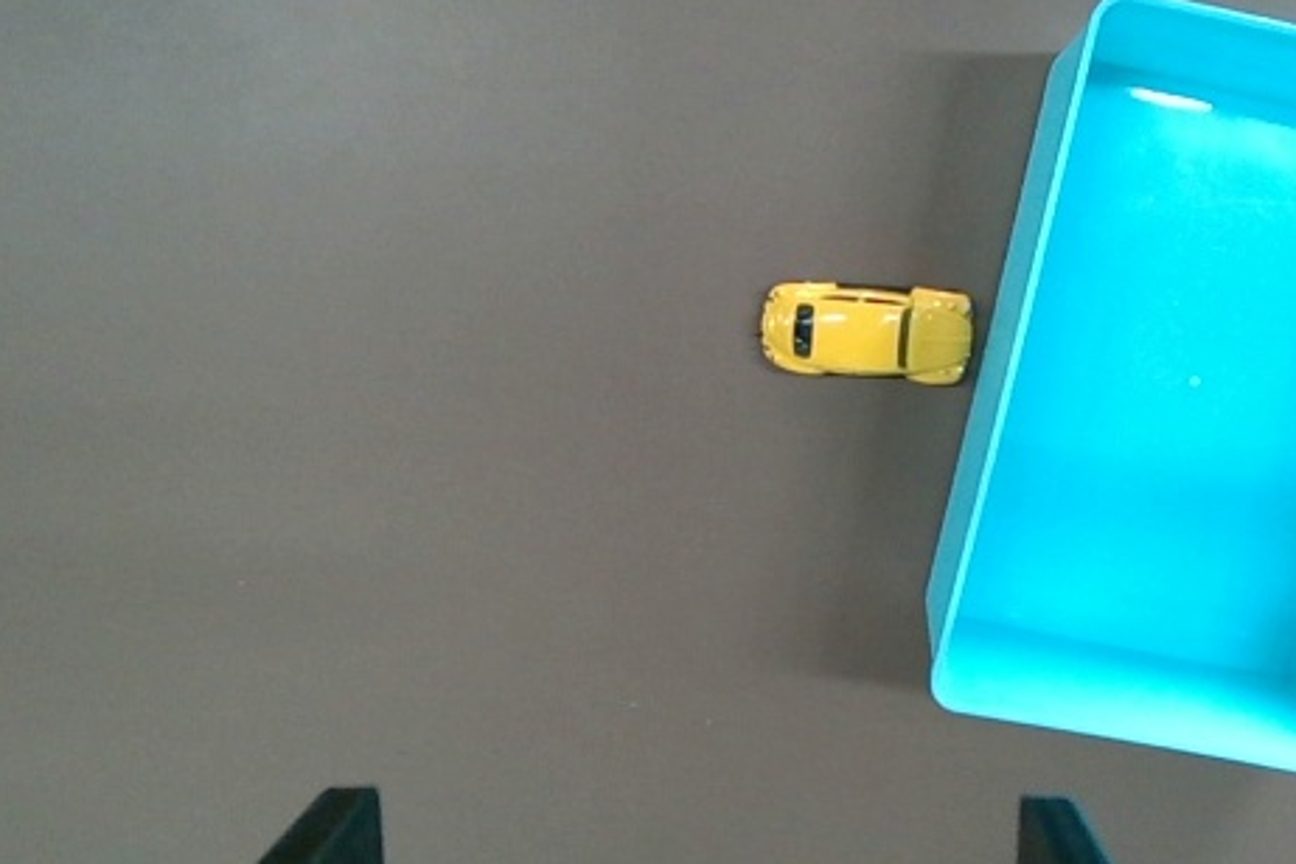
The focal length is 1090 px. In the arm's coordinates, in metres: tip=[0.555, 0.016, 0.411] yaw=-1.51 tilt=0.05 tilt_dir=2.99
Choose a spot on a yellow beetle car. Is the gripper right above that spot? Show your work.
Yellow beetle car: pixel (820, 324)
Where the gripper would land: (760, 408)
Gap right in the picture ≈ 0.031 m
Gap up in the picture ≈ 0.045 m
Picture right, in the arm's axes = (cos(yaw), sin(yaw)) = (cos(-1.51), sin(-1.51)) = (0.061, -0.998)
Picture up, in the arm's axes = (-sin(yaw), cos(yaw)) = (0.998, 0.061)
Move = gap right × picture right + gap up × picture up = 0.031 × (0.061, -0.998) + 0.045 × (0.998, 0.061) = (0.047, -0.028) m
Target = tip + move = (0.555, 0.016) + (0.047, -0.028) = (0.602, -0.012) m
Distance to move = √(0.047² + (-0.028)²) = 0.055 m
Lined up (within 0.02 m)? 0.055 ≥ 0.02, so no
